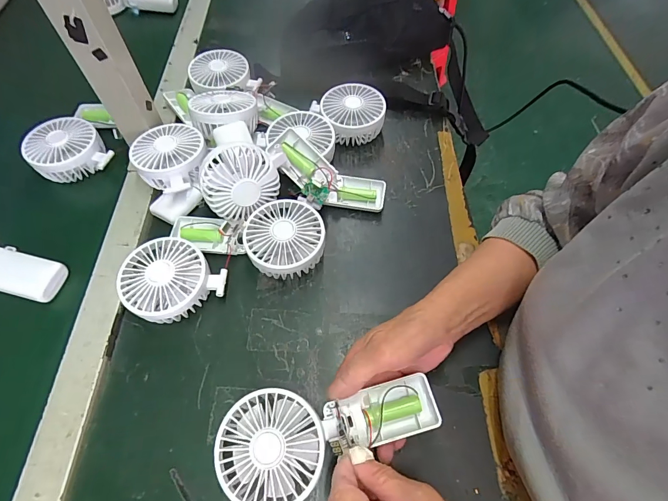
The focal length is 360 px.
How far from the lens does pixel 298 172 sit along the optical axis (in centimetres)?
42.5

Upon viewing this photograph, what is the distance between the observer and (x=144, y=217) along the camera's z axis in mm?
431

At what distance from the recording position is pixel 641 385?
0.212m

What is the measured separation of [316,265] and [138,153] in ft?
0.817

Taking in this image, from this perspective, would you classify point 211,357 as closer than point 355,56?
Yes

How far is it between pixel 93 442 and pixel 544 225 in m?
0.466

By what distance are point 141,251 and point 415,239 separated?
12.01 inches

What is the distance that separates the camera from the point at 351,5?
55.1cm

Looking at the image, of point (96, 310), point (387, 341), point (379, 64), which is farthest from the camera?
point (379, 64)

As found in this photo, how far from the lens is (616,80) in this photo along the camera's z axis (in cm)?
174.7

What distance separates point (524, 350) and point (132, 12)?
2.735ft

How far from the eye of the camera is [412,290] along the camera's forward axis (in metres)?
0.396

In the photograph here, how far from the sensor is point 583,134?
146.5 cm

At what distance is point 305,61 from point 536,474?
0.568m

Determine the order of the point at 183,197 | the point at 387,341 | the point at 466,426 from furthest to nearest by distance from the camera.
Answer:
the point at 183,197, the point at 466,426, the point at 387,341

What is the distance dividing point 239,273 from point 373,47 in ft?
1.328

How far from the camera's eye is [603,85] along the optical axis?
181.3 centimetres

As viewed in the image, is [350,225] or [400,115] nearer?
[350,225]

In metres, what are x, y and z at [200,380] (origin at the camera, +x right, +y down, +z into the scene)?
(-0.132, 0.128, 0.347)

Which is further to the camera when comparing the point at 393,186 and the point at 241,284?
the point at 393,186

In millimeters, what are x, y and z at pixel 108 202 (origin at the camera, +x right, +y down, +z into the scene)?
(-313, -66, 486)

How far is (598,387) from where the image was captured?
230 millimetres

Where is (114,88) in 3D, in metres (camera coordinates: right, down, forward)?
(-0.245, -0.181, 0.392)
